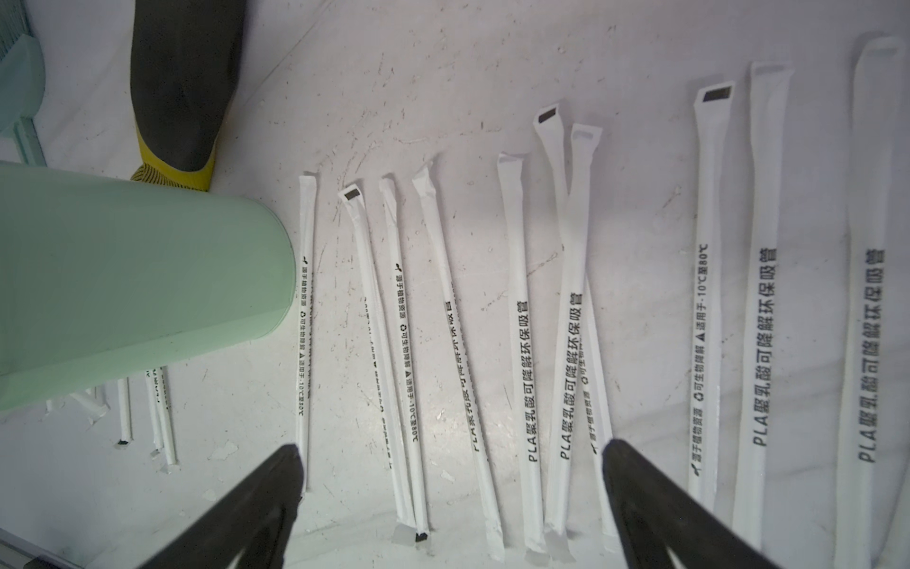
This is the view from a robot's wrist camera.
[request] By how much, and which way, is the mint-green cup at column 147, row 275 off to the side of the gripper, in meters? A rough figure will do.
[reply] Close to 0.15 meters to the left.
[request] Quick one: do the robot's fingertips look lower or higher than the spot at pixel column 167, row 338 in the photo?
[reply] The robot's fingertips are lower in the photo.
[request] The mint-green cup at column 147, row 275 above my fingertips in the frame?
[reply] Yes.
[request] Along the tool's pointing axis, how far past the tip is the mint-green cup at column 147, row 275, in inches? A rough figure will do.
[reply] I'd say 3 inches.
